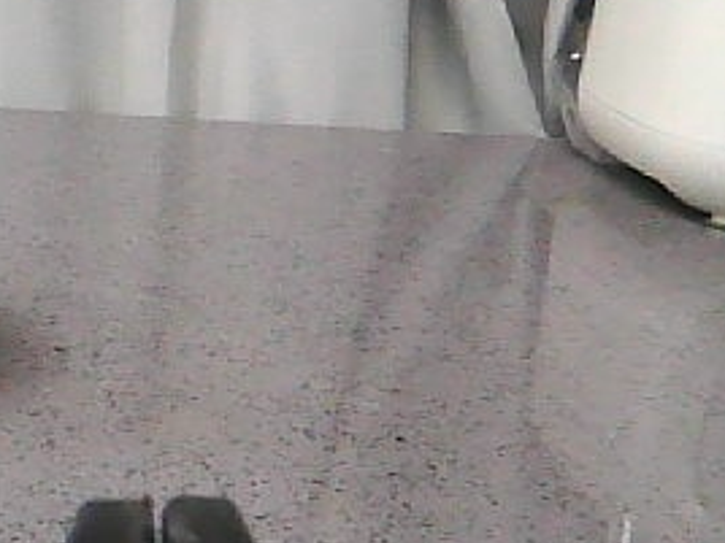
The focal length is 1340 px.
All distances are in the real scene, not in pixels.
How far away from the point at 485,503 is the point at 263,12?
47.9 cm

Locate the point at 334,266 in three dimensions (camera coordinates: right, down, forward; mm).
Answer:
(-12, -2, 595)

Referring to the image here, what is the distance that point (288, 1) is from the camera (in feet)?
2.687

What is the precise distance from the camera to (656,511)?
1.389ft

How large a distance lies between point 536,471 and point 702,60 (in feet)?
1.030

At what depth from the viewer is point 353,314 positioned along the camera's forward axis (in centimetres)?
54.3

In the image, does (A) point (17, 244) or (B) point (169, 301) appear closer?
(B) point (169, 301)

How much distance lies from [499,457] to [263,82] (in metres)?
0.445

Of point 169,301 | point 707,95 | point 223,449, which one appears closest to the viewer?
point 223,449

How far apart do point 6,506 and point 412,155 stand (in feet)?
1.493

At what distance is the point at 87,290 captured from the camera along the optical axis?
53.3 cm

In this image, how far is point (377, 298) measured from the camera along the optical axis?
566mm

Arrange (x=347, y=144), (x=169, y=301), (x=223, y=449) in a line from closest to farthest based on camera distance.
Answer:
1. (x=223, y=449)
2. (x=169, y=301)
3. (x=347, y=144)

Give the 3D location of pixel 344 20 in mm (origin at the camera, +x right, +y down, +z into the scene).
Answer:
(-11, -153, 822)

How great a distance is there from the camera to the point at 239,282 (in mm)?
564

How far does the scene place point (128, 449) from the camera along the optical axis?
0.413 m

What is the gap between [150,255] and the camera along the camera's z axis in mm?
583

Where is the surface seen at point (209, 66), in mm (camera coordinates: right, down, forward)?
(-94, -129, 831)

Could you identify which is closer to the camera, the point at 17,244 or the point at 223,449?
the point at 223,449

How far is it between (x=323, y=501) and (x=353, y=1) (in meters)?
0.477

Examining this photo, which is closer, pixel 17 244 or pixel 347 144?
pixel 17 244

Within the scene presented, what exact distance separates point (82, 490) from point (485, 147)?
48.5 centimetres

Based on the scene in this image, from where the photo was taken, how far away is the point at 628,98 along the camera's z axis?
0.734 m
